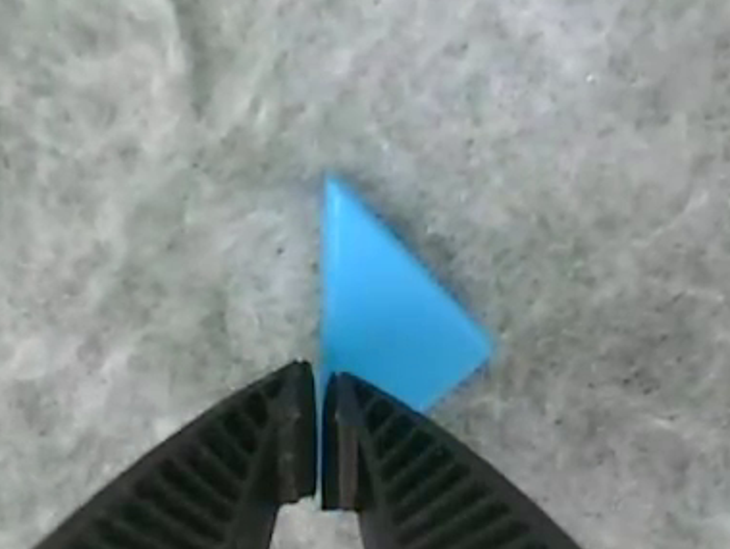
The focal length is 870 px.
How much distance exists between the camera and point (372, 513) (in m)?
0.102

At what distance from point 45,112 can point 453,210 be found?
0.057 meters

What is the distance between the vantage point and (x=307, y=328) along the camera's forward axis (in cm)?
12.9

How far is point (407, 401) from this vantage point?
0.127 m

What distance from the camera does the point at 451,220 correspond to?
125 mm

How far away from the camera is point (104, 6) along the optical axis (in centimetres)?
11.3

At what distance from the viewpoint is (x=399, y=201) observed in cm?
12.4

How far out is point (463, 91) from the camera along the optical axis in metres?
0.120

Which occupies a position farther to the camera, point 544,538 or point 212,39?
point 212,39

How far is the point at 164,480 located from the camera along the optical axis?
0.328 feet

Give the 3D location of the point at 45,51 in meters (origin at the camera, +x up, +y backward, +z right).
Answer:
(0.029, -0.114, -0.042)

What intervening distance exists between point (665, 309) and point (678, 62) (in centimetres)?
3.7

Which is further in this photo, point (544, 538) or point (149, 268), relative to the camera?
point (149, 268)

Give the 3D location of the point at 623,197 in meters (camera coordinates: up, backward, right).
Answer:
(0.011, -0.126, 0.038)

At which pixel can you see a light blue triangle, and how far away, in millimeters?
[384,305], 122 millimeters

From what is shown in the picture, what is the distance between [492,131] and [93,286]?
2.38 inches

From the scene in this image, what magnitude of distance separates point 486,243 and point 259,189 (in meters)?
0.034
